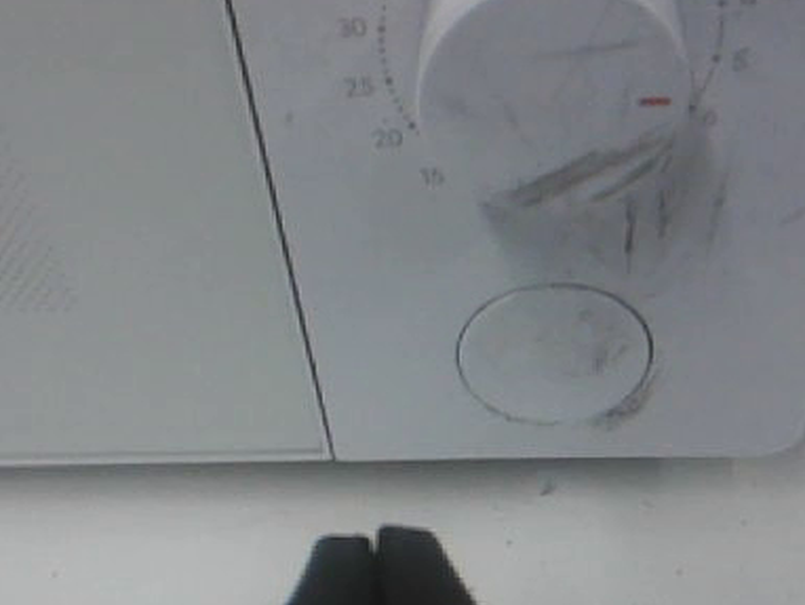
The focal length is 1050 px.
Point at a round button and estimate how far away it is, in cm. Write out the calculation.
Location: (553, 350)
Opposite edges: (458, 355), (650, 355)
Size in pixels = 650 - 458 = 192 px
Real size ≈ 3.5 cm
Depth = focal length × real size / size in pixels = 1050 × 3.5 / 192 = 19.1 cm
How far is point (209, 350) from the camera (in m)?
0.208
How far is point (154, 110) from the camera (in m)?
0.173
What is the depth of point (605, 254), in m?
0.180
